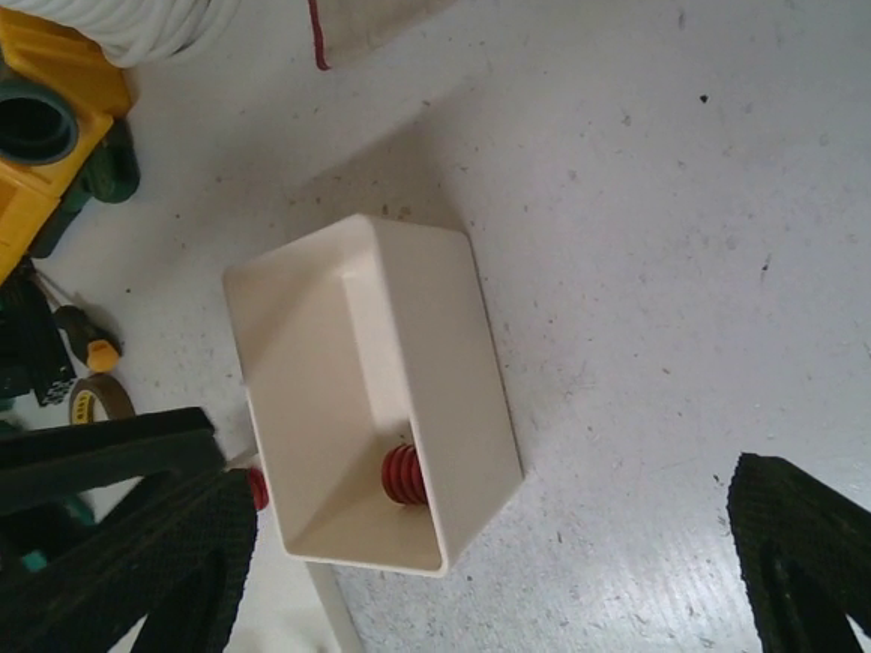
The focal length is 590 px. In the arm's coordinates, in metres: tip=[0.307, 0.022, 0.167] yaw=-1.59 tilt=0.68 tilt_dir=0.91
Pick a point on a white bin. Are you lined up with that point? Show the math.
White bin: at (361, 326)
Going straight down, the gripper lands at: (707, 345)
Offset right in the picture ~ -0.188 m
Offset up in the picture ~ -0.006 m (as if seen from straight overhead; perspective puts the point's pixel above the landing spot)
Picture right, in the arm's axes = (cos(yaw), sin(yaw)) = (cos(-1.59), sin(-1.59)) = (-0.019, -1.000)
Picture up, in the arm's axes = (-sin(yaw), cos(yaw)) = (1.000, -0.019)
Move = offset right * picture right + offset up * picture up = -0.188 * (-0.019, -1.000) + (-0.006) * (1.000, -0.019) = (-0.002, 0.188) m
Target = tip + move = (0.307, 0.022) + (-0.002, 0.188) = (0.305, 0.210) m
Length of the move = sqrt((-0.002)**2 + 0.188**2) = 0.188 m
Lined up (within 0.02 m)? 0.188 >= 0.02, so no
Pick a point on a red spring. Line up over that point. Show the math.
Red spring: at (404, 484)
Going straight down, the gripper lands at: (707, 345)
Offset right in the picture ~ -0.134 m
Offset up in the picture ~ -0.076 m
Picture right, in the arm's axes = (cos(yaw), sin(yaw)) = (cos(-1.59), sin(-1.59)) = (-0.019, -1.000)
Picture up, in the arm's axes = (-sin(yaw), cos(yaw)) = (1.000, -0.019)
Move = offset right * picture right + offset up * picture up = -0.134 * (-0.019, -1.000) + (-0.076) * (1.000, -0.019) = (-0.073, 0.135) m
Target = tip + move = (0.307, 0.022) + (-0.073, 0.135) = (0.234, 0.157) m
Length of the move = sqrt((-0.073)**2 + 0.135**2) = 0.153 m
Lined up before the move (within 0.02 m)? 0.153 >= 0.02, so no
